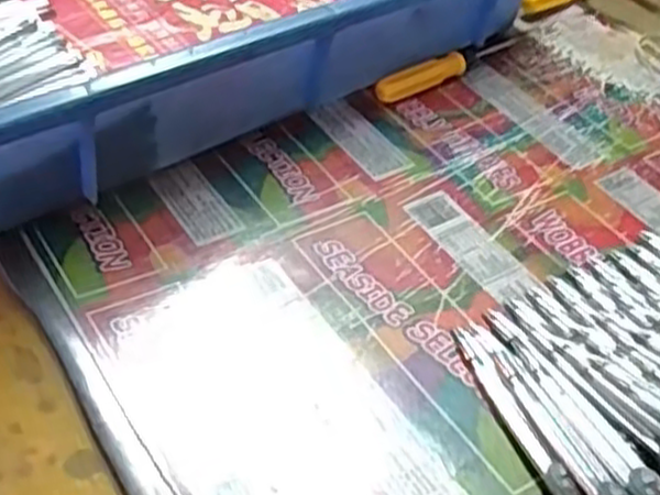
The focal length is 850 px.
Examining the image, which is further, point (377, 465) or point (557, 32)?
point (557, 32)

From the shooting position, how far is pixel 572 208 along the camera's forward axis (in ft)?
1.593

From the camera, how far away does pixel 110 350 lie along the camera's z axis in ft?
1.227

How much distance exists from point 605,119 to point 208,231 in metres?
0.273

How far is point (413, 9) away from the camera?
0.498 m

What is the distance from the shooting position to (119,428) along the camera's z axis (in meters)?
0.346

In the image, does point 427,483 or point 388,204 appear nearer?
point 427,483

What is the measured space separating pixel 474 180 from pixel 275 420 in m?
0.205

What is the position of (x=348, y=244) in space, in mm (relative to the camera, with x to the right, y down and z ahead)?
(9, -1, 444)

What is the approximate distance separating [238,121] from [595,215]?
20.4 centimetres

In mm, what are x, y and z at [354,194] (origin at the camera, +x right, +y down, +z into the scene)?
(13, -30, 475)

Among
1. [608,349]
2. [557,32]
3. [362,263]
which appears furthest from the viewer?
[557,32]

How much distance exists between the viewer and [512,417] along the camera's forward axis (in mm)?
377

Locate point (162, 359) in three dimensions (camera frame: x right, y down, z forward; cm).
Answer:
(-7.5, 5.0, 37.4)

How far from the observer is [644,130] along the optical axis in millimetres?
550

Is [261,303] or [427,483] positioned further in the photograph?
[261,303]

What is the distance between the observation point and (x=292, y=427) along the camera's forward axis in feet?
1.171

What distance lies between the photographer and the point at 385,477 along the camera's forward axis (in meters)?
0.348

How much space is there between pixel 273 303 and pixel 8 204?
5.42 inches

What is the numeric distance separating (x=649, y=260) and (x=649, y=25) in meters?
0.257

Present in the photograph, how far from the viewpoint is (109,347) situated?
1.234ft

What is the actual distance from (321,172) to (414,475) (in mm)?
193

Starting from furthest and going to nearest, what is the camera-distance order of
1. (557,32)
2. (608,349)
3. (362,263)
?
(557,32) > (362,263) > (608,349)
